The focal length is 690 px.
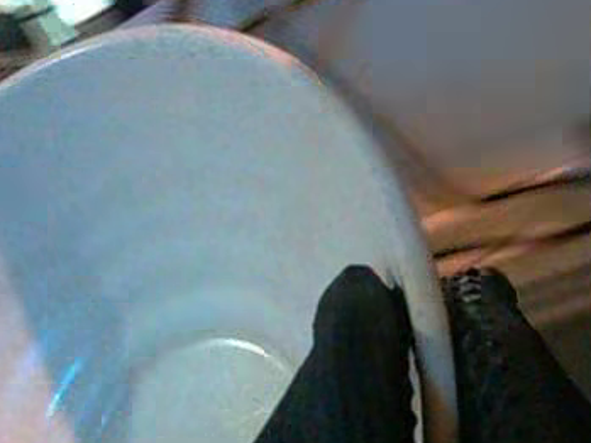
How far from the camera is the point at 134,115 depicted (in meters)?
0.14

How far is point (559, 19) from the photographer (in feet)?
1.21

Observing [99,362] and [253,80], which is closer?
[253,80]

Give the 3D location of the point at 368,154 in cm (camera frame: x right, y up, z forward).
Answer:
(1.0, 0.9, 8.9)

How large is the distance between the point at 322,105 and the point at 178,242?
6.7 centimetres

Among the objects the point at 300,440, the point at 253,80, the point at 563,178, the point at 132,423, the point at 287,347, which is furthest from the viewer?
the point at 563,178

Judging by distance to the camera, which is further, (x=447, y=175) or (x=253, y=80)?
(x=447, y=175)

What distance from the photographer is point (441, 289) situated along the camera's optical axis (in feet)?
0.26

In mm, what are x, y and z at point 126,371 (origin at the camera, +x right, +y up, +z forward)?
(-40, -36, 163)

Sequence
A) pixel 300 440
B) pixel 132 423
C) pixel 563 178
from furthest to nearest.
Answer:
pixel 563 178
pixel 132 423
pixel 300 440

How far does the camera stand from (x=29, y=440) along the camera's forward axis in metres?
0.17

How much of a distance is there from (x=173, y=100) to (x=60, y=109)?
0.03 metres

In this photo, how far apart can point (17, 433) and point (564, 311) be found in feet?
0.88

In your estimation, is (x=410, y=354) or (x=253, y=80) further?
(x=253, y=80)

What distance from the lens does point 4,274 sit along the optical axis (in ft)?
0.55

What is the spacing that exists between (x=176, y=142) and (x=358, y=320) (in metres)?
0.08

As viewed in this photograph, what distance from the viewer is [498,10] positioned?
1.240ft

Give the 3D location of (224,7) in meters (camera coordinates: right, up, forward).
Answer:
(-0.041, 0.126, 0.410)

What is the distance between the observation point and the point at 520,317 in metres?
0.08

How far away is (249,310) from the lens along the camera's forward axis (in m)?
0.14

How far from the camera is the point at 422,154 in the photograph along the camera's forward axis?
0.43 meters

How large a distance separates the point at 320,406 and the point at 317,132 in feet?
0.16

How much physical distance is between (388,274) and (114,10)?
1.575 feet
